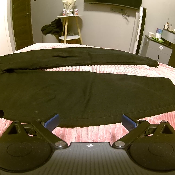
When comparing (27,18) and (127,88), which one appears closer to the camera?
(127,88)

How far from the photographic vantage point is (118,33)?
1603mm

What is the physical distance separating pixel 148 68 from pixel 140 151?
1.663 ft

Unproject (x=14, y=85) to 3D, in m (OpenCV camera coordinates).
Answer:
(-0.256, -0.010, 0.291)

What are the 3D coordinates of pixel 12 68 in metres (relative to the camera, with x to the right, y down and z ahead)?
(-0.327, -0.086, 0.347)

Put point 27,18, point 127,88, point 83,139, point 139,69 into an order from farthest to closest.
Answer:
1. point 27,18
2. point 139,69
3. point 127,88
4. point 83,139

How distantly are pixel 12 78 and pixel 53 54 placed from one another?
22.5 centimetres

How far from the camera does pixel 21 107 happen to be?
228 mm

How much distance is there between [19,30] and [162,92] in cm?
341.0

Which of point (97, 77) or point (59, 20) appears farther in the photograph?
point (59, 20)

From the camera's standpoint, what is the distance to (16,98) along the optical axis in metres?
0.25

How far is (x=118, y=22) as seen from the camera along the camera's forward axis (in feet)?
4.85

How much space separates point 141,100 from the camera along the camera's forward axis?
0.26 m

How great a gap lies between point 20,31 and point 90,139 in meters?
3.30

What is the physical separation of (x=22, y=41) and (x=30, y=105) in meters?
3.14

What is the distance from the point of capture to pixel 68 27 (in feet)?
5.82

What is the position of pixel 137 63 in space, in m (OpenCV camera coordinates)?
(0.246, -0.122, 0.450)

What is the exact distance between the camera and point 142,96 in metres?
0.28

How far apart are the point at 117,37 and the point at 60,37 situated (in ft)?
3.49

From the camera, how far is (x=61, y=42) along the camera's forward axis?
174.8cm

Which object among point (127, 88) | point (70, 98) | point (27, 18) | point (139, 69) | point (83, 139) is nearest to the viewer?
point (83, 139)

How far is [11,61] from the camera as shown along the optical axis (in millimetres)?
406

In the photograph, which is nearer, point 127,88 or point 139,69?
point 127,88
